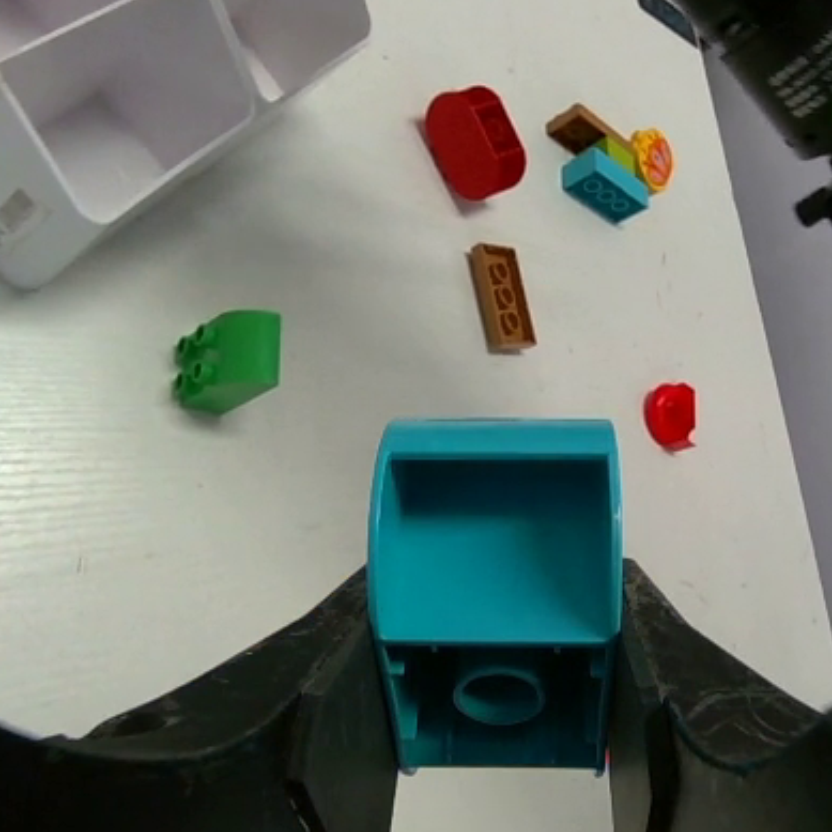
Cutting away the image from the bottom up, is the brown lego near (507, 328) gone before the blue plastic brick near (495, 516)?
no
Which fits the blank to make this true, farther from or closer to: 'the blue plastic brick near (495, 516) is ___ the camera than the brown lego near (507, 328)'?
closer to
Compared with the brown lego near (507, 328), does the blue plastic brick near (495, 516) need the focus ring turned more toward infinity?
no
